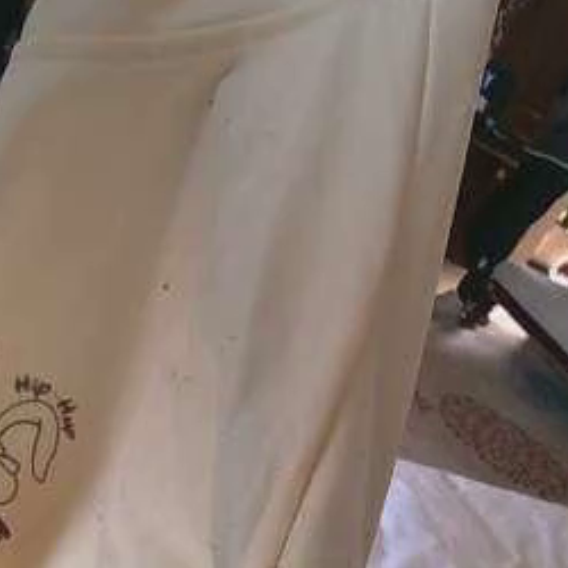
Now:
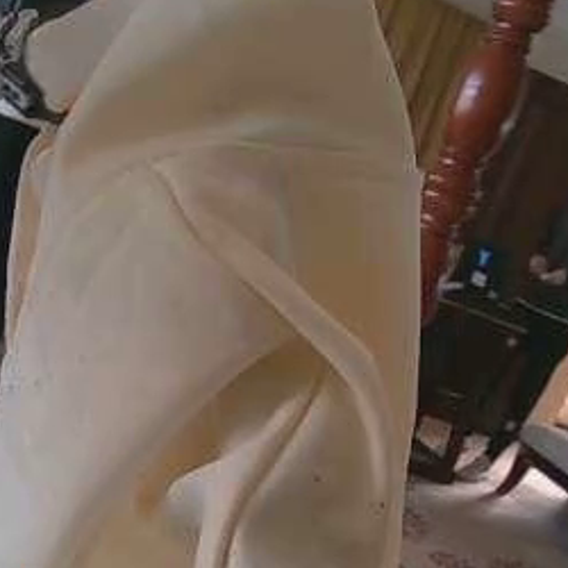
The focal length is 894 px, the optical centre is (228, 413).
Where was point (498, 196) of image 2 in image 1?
[515, 9]
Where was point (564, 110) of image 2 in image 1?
out of view
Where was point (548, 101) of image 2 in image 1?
out of view
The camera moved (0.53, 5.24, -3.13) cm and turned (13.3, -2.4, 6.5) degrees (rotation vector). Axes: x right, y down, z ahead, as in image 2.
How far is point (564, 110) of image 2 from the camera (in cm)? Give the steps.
Match in image 1: out of view, so can't triangulate
Depth by eye ≈ 492.5 cm
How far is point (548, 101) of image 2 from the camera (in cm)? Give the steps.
Match in image 1: out of view, so can't triangulate
Depth by eye ≈ 488.7 cm
